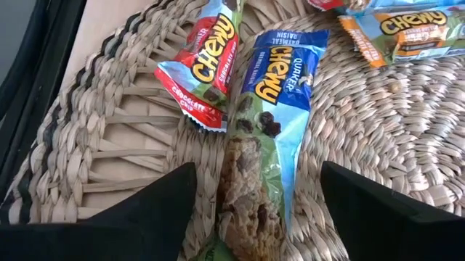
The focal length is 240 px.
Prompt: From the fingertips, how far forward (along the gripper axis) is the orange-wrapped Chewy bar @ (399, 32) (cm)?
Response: I'd say 4.4 cm.

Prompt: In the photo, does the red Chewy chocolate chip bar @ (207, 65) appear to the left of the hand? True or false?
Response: true

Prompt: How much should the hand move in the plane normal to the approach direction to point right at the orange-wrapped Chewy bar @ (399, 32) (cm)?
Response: In the gripper's own frame, pointing the fingers straight at the orange-wrapped Chewy bar @ (399, 32) calls for a shift of 8.1 cm right and 6.1 cm up.

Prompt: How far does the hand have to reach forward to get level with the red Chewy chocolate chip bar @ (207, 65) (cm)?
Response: Around 1.6 cm to go.

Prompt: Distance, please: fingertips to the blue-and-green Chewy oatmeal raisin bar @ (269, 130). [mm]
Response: Close to 23 mm.

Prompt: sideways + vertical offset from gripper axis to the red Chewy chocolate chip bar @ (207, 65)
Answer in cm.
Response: The gripper should go 2.2 cm left and 4.6 cm up.

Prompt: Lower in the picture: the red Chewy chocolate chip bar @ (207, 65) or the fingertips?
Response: The fingertips are lower in the picture.

